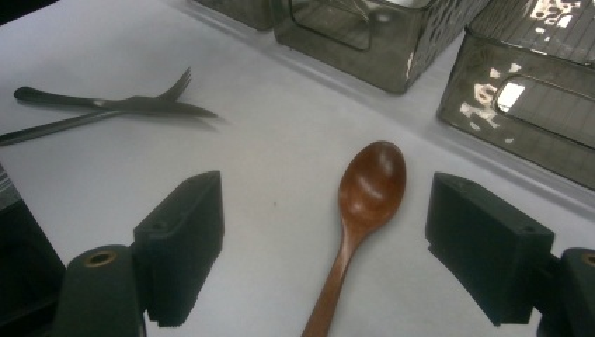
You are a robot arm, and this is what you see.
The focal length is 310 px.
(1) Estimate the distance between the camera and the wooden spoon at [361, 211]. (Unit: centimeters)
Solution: 19 centimeters
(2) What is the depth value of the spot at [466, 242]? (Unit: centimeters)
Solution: 8 centimeters
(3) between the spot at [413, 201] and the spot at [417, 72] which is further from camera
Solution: the spot at [417, 72]
